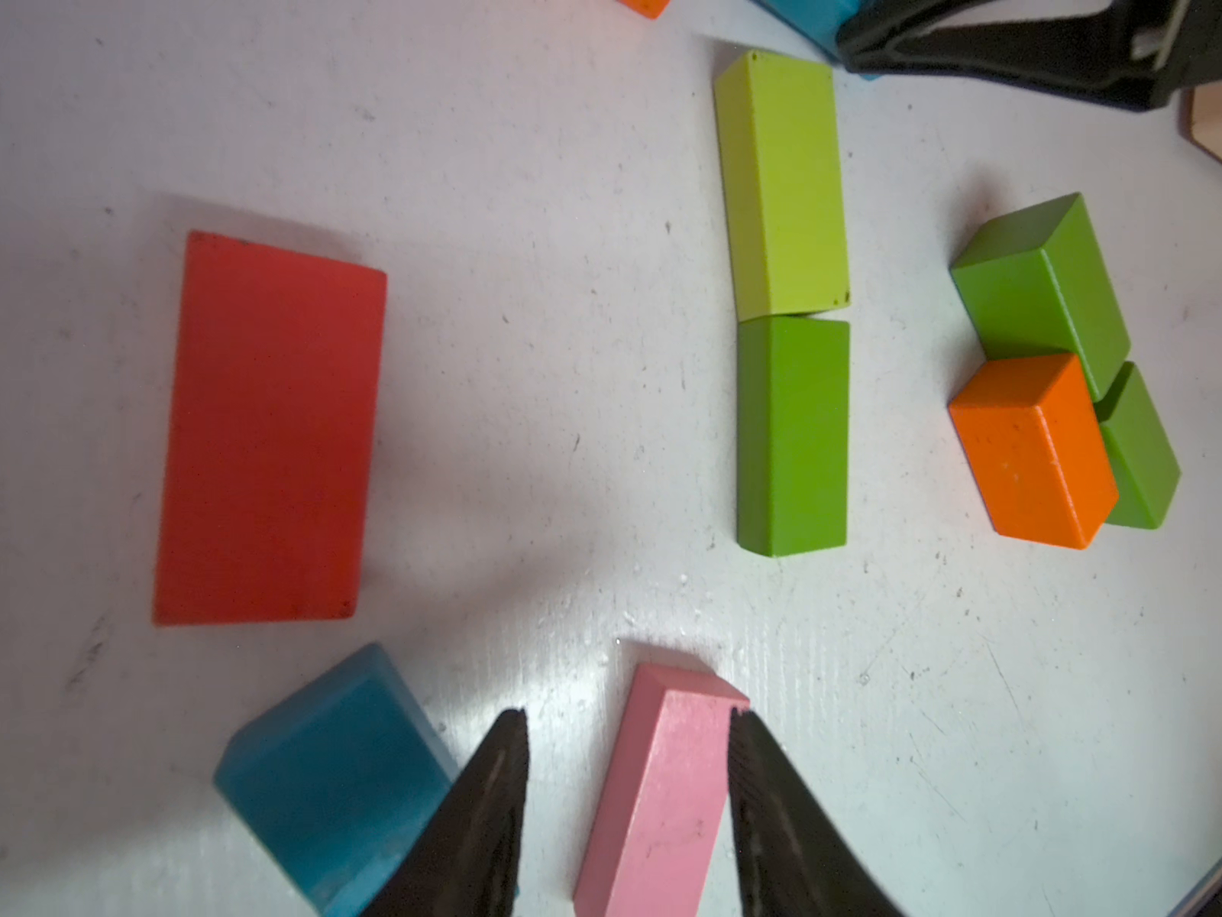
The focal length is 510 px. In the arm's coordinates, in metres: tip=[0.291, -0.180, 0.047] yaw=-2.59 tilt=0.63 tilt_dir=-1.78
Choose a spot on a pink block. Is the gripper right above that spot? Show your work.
Pink block: pixel (664, 797)
Spot straight below the gripper: (558, 664)
Offset right in the picture ~ 0.022 m
Offset up in the picture ~ -0.030 m
Picture right, in the arm's axes = (cos(yaw), sin(yaw)) = (cos(-2.59), sin(-2.59)) = (-0.852, -0.524)
Picture up, in the arm's axes = (-sin(yaw), cos(yaw)) = (0.524, -0.852)
Move = offset right * picture right + offset up * picture up = 0.022 * (-0.852, -0.524) + (-0.030) * (0.524, -0.852) = (-0.034, 0.014) m
Target = tip + move = (0.291, -0.180) + (-0.034, 0.014) = (0.257, -0.166) m
Distance to move = sqrt((-0.034)**2 + 0.014**2) = 0.037 m
Lined up (within 0.02 m)? 0.037 >= 0.02, so no
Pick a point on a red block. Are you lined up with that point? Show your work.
Red block: pixel (272, 425)
Spot straight below the gripper: (558, 664)
Offset right in the picture ~ -0.058 m
Offset up in the picture ~ 0.055 m
Picture right, in the arm's axes = (cos(yaw), sin(yaw)) = (cos(-2.59), sin(-2.59)) = (-0.852, -0.524)
Picture up, in the arm's axes = (-sin(yaw), cos(yaw)) = (0.524, -0.852)
Move = offset right * picture right + offset up * picture up = -0.058 * (-0.852, -0.524) + 0.055 * (0.524, -0.852) = (0.078, -0.016) m
Target = tip + move = (0.291, -0.180) + (0.078, -0.016) = (0.369, -0.196) m
Distance to move = sqrt(0.078**2 + (-0.016)**2) = 0.080 m
Lined up (within 0.02 m)? 0.080 >= 0.02, so no
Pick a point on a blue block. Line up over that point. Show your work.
Blue block: pixel (338, 772)
Spot straight below the gripper: (558, 664)
Offset right in the picture ~ -0.048 m
Offset up in the picture ~ -0.006 m
Picture right, in the arm's axes = (cos(yaw), sin(yaw)) = (cos(-2.59), sin(-2.59)) = (-0.852, -0.524)
Picture up, in the arm's axes = (-sin(yaw), cos(yaw)) = (0.524, -0.852)
Move = offset right * picture right + offset up * picture up = -0.048 * (-0.852, -0.524) + (-0.006) * (0.524, -0.852) = (0.038, 0.030) m
Target = tip + move = (0.291, -0.180) + (0.038, 0.030) = (0.329, -0.150) m
Distance to move = sqrt(0.038**2 + 0.030**2) = 0.048 m
Already lined up (within 0.02 m)? 0.048 >= 0.02, so no
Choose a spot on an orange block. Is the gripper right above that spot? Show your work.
Orange block: pixel (1026, 422)
Spot straight below the gripper: (558, 664)
Offset right in the picture ~ 0.149 m
Offset up in the picture ~ 0.056 m
Picture right, in the arm's axes = (cos(yaw), sin(yaw)) = (cos(-2.59), sin(-2.59)) = (-0.852, -0.524)
Picture up, in the arm's axes = (-sin(yaw), cos(yaw)) = (0.524, -0.852)
Move = offset right * picture right + offset up * picture up = 0.149 * (-0.852, -0.524) + 0.056 * (0.524, -0.852) = (-0.098, -0.126) m
Target = tip + move = (0.291, -0.180) + (-0.098, -0.126) = (0.193, -0.306) m
Distance to move = sqrt((-0.098)**2 + (-0.126)**2) = 0.160 m
Lined up (within 0.02 m)? 0.160 >= 0.02, so no
